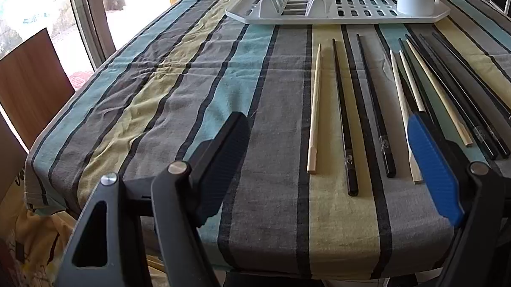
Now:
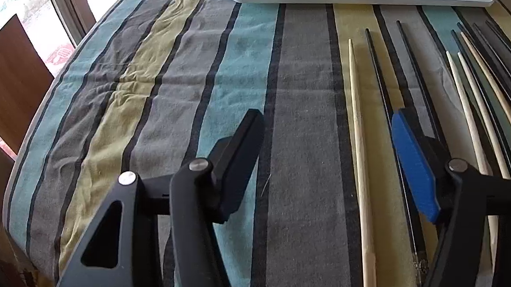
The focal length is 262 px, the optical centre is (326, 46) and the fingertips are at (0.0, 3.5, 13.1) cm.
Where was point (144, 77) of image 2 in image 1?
[177, 64]
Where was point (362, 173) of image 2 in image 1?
[315, 110]
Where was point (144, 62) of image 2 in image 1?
[177, 57]
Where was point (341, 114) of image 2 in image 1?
[307, 81]
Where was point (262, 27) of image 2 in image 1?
[261, 39]
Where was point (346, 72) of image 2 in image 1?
[314, 61]
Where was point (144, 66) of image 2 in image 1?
[177, 59]
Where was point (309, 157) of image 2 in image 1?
[283, 100]
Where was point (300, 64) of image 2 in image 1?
[284, 56]
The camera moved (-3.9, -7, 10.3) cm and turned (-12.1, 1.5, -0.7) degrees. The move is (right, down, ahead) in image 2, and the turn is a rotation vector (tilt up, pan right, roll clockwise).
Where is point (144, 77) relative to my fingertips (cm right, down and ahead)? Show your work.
Match in image 1: (177, 64)
Lens distortion: noticeable, but triangulation still works here
With the camera's turn undone = (177, 64) rotated by (12.1, -1.5, 0.7) degrees = (167, 6)
Disparity in y = 6 - 77 = -71 px
Pixels from centre = 6 - 46 = -40 px
Depth = (focal length * move down - pixels from centre * move ahead) / disparity = (262 * (-7) - (-40) * 10.3) / (-71) = (-1834 - (-412)) / (-71) = -1422 / (-71) = 20.0 cm
Right of the camera ~ -17.1 cm
Down from the camera ~ 2.9 cm
From the fingertips = (right, down, depth) - fingertips = (-17.1, 2.9, 20.0) - (0.0, 3.5, 13.1) = (-17.1, -0.6, 6.9) cm
If I closed now, would that point be between the fingertips? no
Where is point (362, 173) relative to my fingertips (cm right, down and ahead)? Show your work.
Match in image 1: (315, 110)
Lens distortion: too large to triangulate
Depth by eye ~ 14.1 cm
Right of the camera ~ 2.1 cm
Down from the camera ~ 7.6 cm
From the fingertips = (right, down, depth) - fingertips = (2.1, 7.6, 14.1) - (0.0, 3.5, 13.1) = (2.1, 4.1, 1.0) cm
If I closed now, would that point be between the fingertips? no
